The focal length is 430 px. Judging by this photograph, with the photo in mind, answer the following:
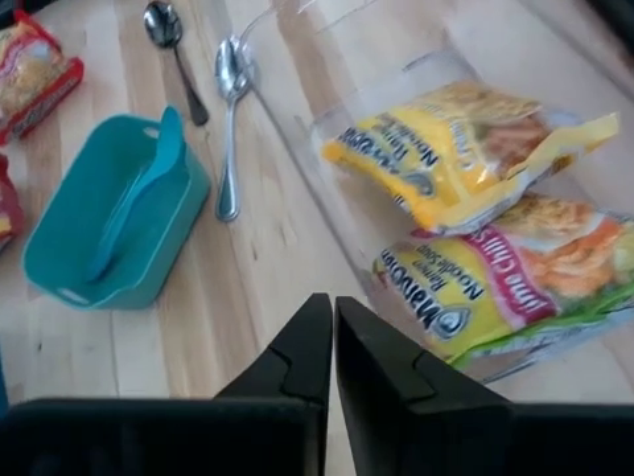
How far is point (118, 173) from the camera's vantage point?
0.381 m

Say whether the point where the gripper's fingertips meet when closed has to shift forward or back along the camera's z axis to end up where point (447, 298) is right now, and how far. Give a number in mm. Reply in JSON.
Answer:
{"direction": "forward", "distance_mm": 103}

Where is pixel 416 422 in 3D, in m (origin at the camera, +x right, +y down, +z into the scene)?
(0.012, 0.023, 0.054)

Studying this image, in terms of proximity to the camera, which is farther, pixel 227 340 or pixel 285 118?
pixel 285 118

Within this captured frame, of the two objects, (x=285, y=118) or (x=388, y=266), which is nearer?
(x=388, y=266)

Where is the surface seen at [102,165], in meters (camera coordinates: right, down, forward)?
(-0.189, -0.063, 0.366)

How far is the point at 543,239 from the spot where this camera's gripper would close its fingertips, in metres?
0.149

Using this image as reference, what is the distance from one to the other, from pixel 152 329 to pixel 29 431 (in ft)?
1.098

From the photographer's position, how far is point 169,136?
31.9cm

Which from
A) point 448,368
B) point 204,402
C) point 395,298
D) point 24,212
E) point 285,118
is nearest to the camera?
point 204,402

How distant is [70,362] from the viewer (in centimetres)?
35.1

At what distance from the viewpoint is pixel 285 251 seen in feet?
1.099

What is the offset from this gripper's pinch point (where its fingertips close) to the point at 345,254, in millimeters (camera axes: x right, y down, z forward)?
(16, -6, 212)

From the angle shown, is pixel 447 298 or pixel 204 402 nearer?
pixel 204 402

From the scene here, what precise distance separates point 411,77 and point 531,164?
0.168 metres

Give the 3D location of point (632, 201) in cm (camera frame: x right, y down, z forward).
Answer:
(20.1, -2.3, 28.4)

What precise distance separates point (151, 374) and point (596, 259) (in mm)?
303

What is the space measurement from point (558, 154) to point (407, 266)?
9.7 centimetres

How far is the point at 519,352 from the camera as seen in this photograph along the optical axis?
183 millimetres

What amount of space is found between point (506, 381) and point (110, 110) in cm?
44.1

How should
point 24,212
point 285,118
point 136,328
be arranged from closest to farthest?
point 136,328 → point 285,118 → point 24,212

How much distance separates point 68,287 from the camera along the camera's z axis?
0.343 metres

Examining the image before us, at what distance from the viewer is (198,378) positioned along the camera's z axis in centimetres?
31.8

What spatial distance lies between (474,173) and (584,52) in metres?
0.185

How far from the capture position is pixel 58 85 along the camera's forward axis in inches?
17.90

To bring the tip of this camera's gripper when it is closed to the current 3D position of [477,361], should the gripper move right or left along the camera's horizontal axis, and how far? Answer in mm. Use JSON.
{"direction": "right", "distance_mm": 62}

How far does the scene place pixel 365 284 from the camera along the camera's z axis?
1.016ft
